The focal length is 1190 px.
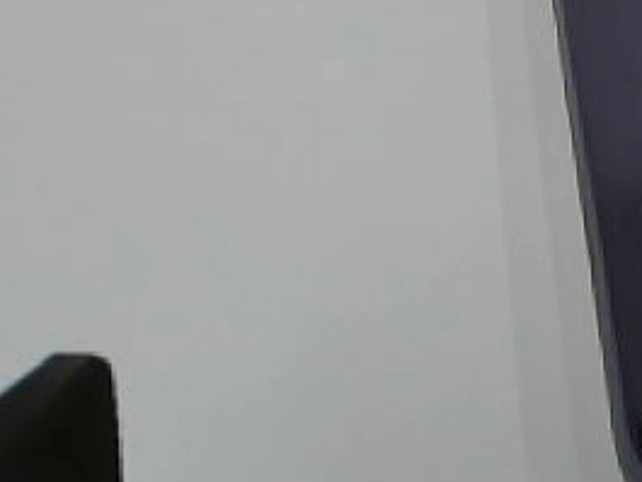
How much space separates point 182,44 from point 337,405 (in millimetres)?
191

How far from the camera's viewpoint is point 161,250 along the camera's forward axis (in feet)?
1.50

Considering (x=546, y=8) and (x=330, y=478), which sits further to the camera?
(x=546, y=8)

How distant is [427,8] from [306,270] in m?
0.15

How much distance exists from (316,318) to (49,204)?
117mm

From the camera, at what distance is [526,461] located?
0.40 meters

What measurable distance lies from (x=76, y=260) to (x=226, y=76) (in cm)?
10.6

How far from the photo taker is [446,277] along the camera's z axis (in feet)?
1.45

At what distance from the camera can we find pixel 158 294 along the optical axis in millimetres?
446

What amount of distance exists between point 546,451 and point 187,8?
261mm

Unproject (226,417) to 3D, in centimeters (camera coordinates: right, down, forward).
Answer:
(-3.1, 5.8, 41.4)

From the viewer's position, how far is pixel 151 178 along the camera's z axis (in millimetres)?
480

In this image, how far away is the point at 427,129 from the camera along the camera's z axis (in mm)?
487

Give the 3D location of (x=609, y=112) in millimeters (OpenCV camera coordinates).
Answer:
(119, -53, 485)

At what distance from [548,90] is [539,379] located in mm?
140

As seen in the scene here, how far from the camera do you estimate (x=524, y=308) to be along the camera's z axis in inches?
16.98

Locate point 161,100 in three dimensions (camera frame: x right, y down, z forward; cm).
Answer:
(-6.6, -5.9, 50.5)

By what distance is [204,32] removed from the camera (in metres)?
0.53

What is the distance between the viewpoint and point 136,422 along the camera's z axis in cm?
41.6
